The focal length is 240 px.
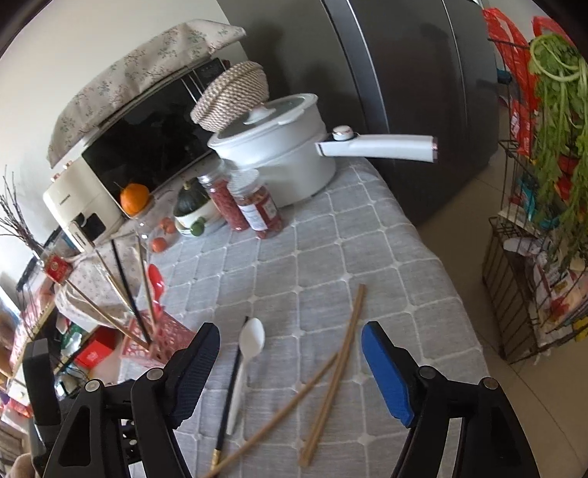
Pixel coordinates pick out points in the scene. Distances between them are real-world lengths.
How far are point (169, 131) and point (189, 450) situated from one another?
2.233ft

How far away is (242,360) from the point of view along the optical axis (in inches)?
11.01

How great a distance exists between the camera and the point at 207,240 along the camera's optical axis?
510 millimetres

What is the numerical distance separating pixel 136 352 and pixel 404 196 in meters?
0.667

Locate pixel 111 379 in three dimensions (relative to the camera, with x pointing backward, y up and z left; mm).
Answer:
(-692, -604, 831)

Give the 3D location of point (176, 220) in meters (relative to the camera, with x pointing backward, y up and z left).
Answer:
(-0.542, 0.051, 0.291)

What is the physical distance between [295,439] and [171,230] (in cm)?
57.7

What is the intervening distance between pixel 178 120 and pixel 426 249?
63.0 centimetres

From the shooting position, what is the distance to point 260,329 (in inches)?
11.52

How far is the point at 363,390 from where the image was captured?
0.672ft

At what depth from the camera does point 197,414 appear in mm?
237

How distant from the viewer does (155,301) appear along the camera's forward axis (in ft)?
0.845

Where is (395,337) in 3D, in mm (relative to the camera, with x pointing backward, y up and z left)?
(-234, -108, -116)

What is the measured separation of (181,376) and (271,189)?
0.389 metres

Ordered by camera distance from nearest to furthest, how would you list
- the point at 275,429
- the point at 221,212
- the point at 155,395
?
1. the point at 155,395
2. the point at 275,429
3. the point at 221,212

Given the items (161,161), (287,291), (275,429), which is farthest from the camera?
(161,161)

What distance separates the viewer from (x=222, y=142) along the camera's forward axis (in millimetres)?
385

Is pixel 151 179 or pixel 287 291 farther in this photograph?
pixel 151 179

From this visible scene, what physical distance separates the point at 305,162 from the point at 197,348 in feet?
1.255

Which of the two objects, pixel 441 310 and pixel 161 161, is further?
pixel 161 161

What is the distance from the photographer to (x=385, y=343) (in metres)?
0.087

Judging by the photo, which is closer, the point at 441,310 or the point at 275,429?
the point at 275,429

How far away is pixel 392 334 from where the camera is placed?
0.239 m
